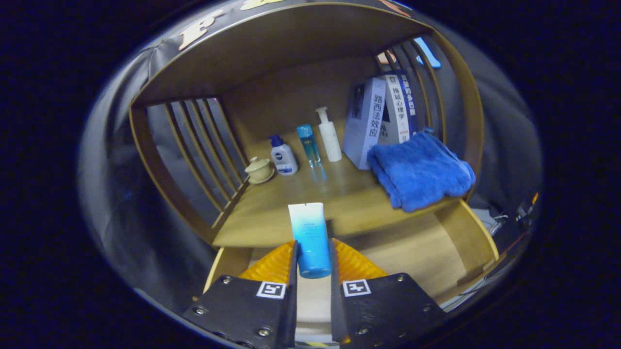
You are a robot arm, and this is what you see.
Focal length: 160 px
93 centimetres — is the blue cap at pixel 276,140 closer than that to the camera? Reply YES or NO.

YES.

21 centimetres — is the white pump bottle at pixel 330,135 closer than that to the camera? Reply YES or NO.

NO.

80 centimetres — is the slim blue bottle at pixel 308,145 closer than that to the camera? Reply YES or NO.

YES.

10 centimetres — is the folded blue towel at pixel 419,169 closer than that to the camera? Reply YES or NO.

NO.

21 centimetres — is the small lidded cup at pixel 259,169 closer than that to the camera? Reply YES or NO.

NO.

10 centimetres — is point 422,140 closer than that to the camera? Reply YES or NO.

NO.

